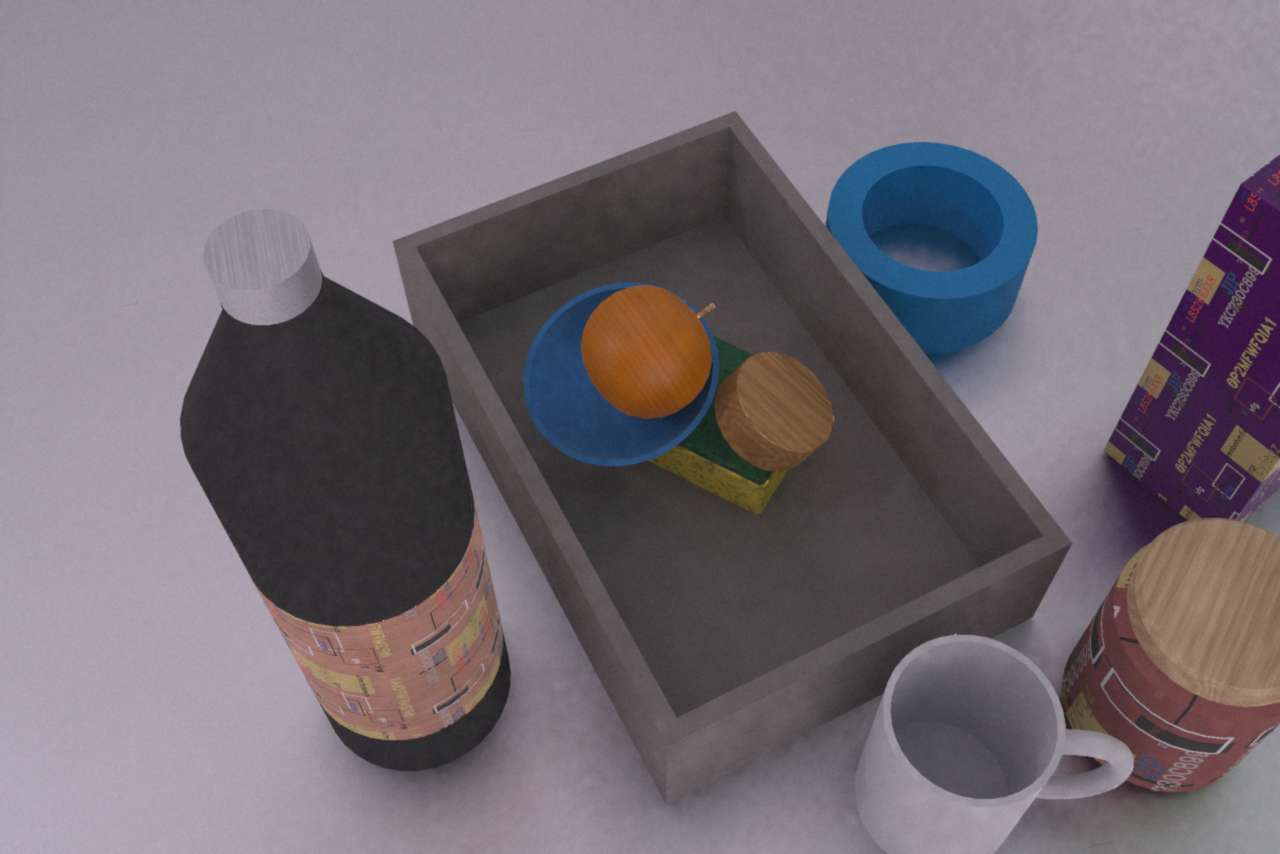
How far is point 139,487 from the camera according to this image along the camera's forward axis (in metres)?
0.706

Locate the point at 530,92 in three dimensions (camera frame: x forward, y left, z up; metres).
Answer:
(0.861, 0.069, 0.210)

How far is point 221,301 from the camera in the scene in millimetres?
391

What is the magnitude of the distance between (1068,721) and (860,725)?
96 mm

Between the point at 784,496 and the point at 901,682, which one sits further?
the point at 784,496

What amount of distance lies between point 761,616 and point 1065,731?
161 millimetres

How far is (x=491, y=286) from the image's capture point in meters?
0.747

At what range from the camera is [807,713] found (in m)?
0.607

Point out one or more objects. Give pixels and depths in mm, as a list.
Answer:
- mug (970,749): 621 mm
- bottle (347,497): 426 mm

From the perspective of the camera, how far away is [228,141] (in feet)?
2.756

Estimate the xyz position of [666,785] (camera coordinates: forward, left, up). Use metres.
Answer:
(0.590, -0.011, -0.155)

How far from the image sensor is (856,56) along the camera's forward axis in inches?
34.49

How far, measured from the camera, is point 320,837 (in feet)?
1.988

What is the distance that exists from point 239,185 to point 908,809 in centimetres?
53.2

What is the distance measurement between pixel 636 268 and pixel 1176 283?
0.305 meters

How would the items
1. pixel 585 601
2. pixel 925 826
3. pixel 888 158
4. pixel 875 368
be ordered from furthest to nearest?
pixel 888 158 > pixel 875 368 > pixel 585 601 > pixel 925 826

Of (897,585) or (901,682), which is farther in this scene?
(897,585)

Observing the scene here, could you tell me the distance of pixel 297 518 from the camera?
42.7 centimetres
